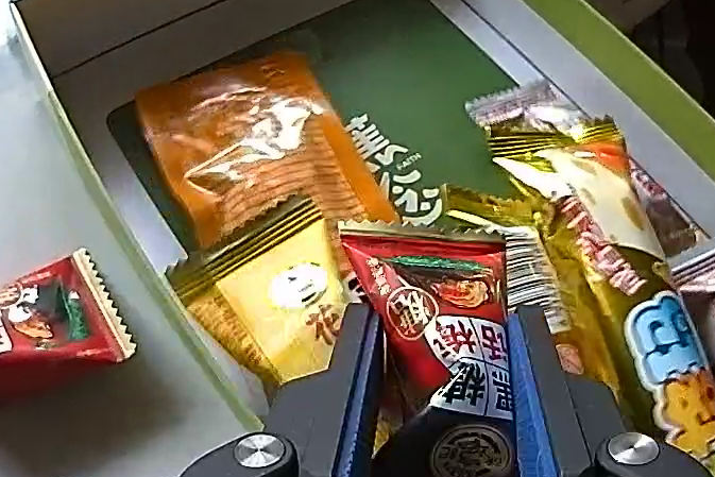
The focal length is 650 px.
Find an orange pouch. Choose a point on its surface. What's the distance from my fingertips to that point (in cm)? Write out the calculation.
Where the fingertips would meet: at (435, 330), depth ≈ 13.1 cm
Orange pouch: at (250, 134), depth ≈ 17.2 cm
Forward = object depth − fingertip depth = 17.2 − 13.1 = 4.1 cm
Right of the fingertips ≈ -5.0 cm
Down from the fingertips ≈ -4.2 cm
Total distance = √(forward² + right² + down²) = √(4.1² + (-5.0)² + (-4.2)²) = 7.7 cm
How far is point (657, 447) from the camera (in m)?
0.078
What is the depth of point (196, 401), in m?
0.141
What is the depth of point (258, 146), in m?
0.170
